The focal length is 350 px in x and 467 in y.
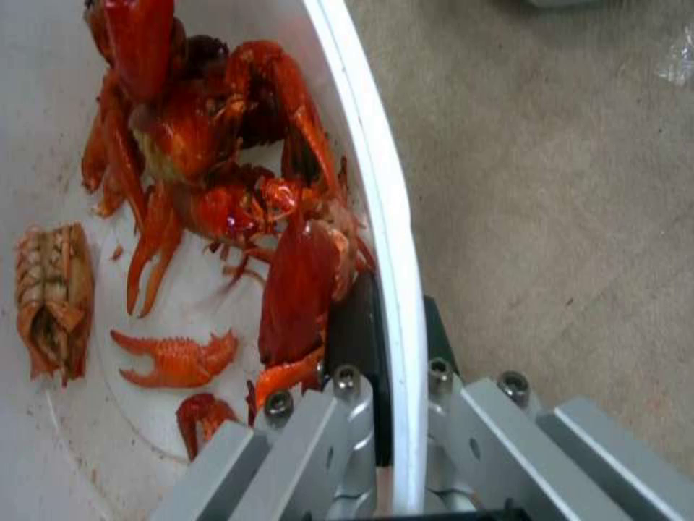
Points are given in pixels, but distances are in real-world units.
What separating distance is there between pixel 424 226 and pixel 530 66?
0.280m

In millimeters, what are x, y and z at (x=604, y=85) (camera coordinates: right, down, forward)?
(419, -218, 570)

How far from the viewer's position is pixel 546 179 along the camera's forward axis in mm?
610

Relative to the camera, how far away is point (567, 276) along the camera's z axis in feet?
1.940

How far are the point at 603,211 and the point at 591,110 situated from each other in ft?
0.419

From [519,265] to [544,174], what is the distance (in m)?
0.126

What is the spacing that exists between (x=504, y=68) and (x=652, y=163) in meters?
0.259

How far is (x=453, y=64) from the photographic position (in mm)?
670

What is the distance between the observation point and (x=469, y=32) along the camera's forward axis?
0.658 metres

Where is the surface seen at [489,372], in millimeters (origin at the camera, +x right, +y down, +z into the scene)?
(256, 149, 638)

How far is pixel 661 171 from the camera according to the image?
0.540m

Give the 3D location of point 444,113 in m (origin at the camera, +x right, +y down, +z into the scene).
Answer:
(0.186, -0.215, 0.679)

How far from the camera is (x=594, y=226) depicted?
0.581 meters

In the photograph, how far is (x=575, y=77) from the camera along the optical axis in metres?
0.589

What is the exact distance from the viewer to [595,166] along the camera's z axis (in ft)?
1.894

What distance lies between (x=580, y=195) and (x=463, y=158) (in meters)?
0.200

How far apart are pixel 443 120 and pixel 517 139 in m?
0.135

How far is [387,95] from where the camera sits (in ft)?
2.355
